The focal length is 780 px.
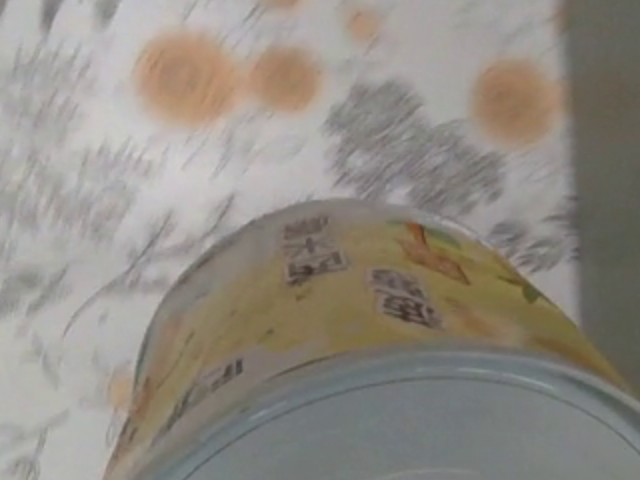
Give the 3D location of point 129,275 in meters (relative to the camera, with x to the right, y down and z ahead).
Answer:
(-0.076, 0.014, 0.323)

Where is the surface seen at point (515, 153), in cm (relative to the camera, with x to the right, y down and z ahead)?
(9.1, -4.1, 35.8)

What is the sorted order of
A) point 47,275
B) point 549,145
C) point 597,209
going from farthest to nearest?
point 549,145 > point 597,209 > point 47,275

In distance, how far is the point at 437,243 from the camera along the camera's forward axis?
0.376 ft

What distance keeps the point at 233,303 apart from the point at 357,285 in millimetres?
18

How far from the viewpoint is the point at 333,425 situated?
82 millimetres

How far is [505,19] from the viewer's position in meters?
0.36

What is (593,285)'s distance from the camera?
34.4 centimetres

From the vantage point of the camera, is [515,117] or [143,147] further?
[515,117]

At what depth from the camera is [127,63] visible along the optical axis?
1.076 feet

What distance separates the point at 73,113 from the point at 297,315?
0.847 feet

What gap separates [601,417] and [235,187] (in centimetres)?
26.4

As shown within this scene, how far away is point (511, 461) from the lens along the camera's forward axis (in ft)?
0.27

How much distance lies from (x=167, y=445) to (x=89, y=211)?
9.97 inches

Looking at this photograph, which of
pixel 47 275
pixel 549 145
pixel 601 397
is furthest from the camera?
pixel 549 145

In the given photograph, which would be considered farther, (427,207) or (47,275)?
(427,207)

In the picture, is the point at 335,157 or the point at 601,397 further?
the point at 335,157

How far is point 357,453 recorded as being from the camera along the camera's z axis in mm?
83

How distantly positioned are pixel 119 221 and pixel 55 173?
3.1cm

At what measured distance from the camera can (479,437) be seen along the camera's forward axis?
0.271ft

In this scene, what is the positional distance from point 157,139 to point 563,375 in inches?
10.67

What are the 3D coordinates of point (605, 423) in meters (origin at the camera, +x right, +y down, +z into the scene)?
(0.031, 0.020, 0.081)

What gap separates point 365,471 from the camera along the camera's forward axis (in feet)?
0.28
